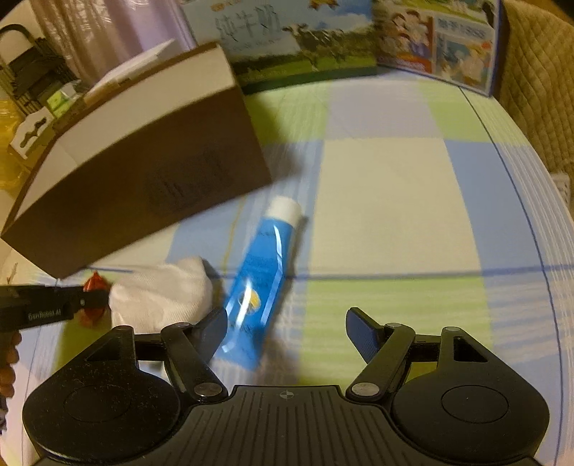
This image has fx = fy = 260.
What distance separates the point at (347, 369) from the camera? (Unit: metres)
0.172 metres

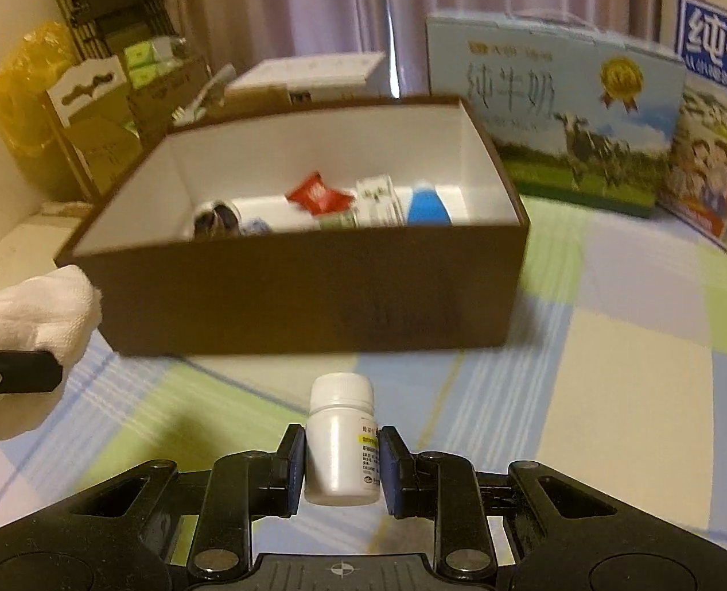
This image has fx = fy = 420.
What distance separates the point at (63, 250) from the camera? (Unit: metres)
0.280 metres

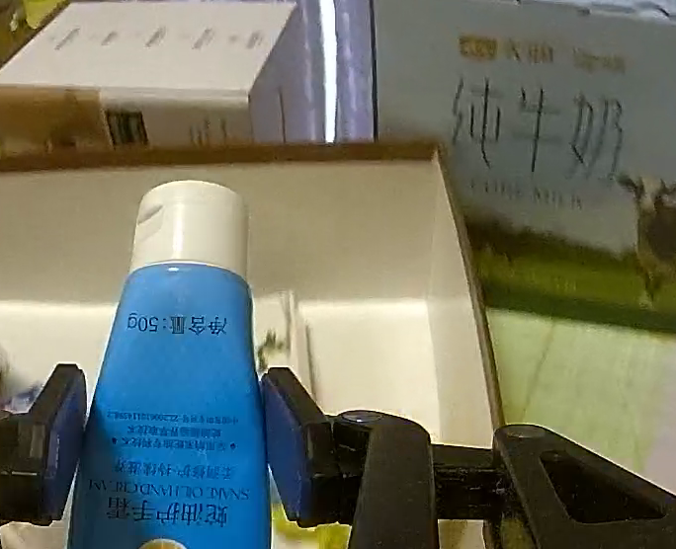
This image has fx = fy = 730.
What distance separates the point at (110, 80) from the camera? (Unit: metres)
0.422 metres

